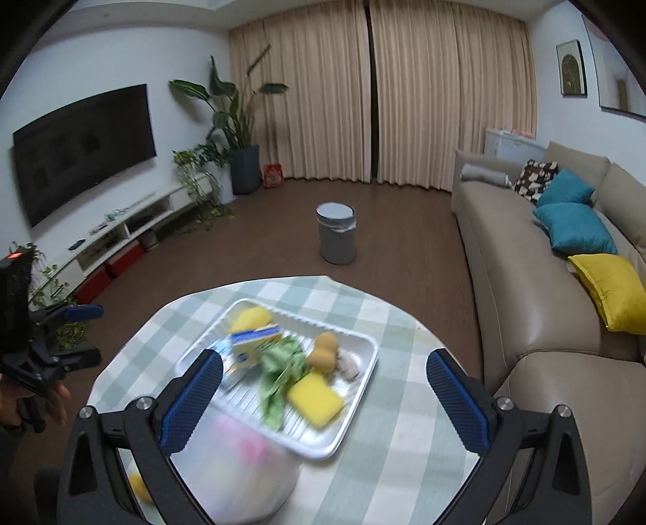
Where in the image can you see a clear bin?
[242, 468]

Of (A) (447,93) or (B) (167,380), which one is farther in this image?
(A) (447,93)

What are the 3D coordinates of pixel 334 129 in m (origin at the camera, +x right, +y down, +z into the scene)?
(0.122, -1.662, 2.359)

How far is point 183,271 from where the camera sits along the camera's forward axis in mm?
1426

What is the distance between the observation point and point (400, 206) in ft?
6.579

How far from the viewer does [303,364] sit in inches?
12.11

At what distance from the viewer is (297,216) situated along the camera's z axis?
6.381 feet

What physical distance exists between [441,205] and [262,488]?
2.349 m

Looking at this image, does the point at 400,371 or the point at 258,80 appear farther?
the point at 258,80

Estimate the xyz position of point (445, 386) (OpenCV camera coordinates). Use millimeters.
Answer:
(50, 44, 87)

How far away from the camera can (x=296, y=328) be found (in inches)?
15.99

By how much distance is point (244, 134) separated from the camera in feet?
7.348

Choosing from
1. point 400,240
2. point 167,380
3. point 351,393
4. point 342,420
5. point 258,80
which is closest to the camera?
point 342,420

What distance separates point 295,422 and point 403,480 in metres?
0.159

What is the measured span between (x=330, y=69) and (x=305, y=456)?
2972 millimetres

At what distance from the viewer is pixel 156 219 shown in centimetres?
164.2

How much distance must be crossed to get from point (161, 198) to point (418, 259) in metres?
1.944

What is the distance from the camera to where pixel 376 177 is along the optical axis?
2.590 meters
